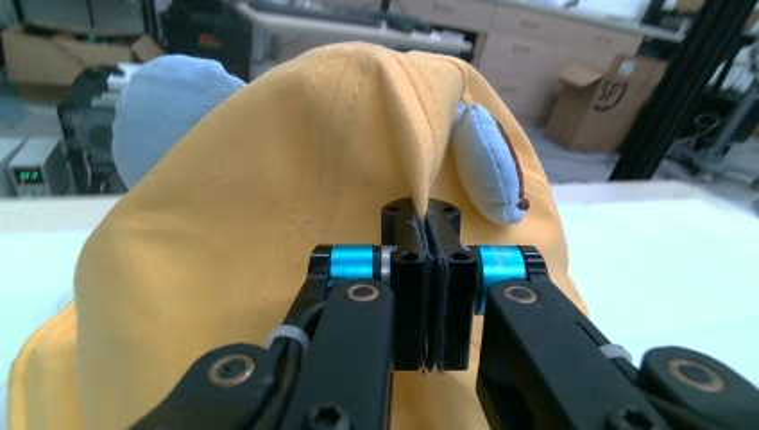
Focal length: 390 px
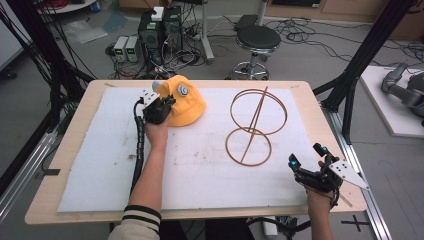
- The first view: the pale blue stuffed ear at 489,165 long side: 5 centimeters.
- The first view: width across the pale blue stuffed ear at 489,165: 2 centimeters.
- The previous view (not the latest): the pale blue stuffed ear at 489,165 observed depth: 13 centimeters.
